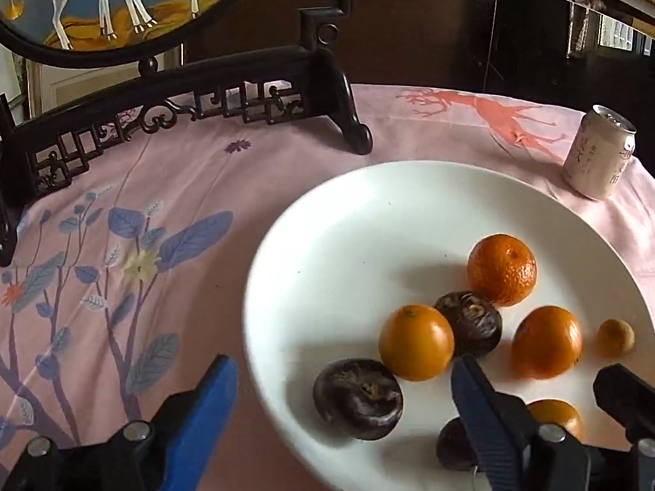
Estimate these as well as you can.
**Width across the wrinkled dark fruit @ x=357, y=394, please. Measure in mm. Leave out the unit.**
41

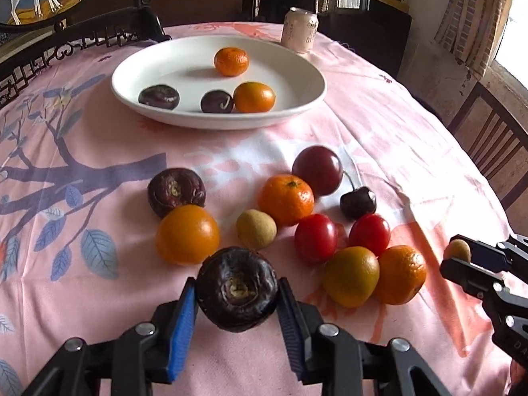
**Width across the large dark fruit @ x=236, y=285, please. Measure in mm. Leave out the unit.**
38

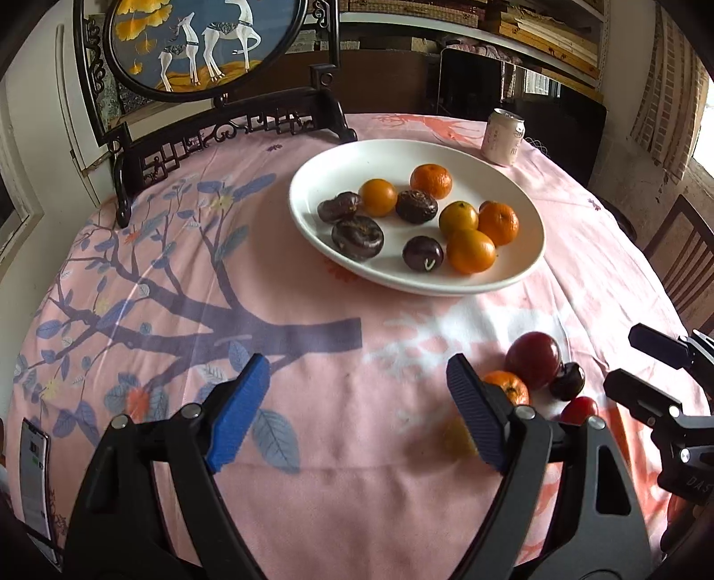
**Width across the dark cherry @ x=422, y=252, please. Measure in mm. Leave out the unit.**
31

